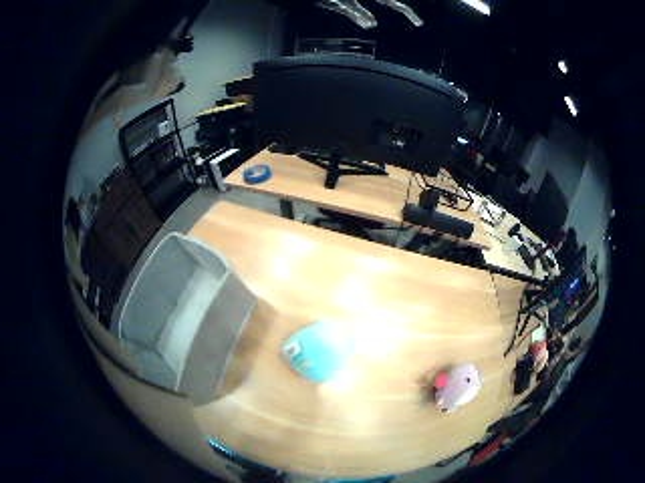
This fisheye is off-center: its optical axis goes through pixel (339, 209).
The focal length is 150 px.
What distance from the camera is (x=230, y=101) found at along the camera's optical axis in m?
1.734

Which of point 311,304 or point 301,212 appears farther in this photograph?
point 301,212

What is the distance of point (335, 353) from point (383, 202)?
49.7cm

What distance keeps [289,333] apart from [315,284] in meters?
0.139

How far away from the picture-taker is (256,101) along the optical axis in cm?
48.3

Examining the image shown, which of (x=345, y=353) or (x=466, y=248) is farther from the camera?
(x=466, y=248)

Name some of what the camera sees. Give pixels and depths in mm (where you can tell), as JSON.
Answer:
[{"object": "light wooden table", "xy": [383, 282], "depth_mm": 411}, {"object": "teal toy", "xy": [313, 353], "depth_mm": 215}, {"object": "large dark monitor", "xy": [353, 111], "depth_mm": 445}, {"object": "grey fabric container", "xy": [182, 306]}, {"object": "pink toy", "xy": [458, 385]}]

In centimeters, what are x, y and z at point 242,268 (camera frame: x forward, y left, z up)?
(38.6, 27.0, -12.9)

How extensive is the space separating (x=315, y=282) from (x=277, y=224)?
0.827 feet

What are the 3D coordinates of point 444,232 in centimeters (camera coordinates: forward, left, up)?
(47.7, -39.1, -3.0)

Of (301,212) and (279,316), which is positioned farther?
(301,212)

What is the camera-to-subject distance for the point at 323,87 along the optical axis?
1.328 feet

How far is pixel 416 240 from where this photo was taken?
1.029 m

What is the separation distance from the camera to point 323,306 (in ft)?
1.146

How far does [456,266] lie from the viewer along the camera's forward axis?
0.467 meters

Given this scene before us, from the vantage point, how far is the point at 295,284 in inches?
14.97

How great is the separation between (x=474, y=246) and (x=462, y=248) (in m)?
1.167

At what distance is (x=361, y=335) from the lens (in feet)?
1.013
